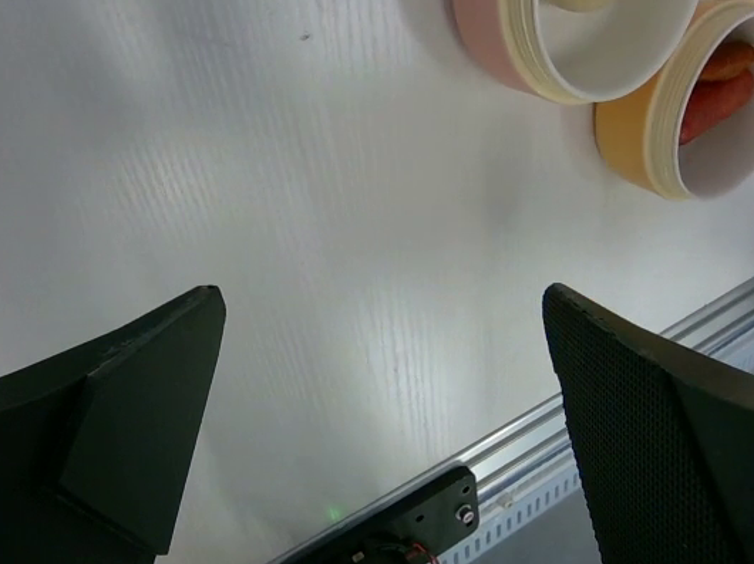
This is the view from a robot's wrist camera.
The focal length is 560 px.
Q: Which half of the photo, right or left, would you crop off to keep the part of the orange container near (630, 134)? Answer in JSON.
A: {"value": "left"}
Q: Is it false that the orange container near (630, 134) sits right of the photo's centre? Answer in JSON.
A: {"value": "no"}
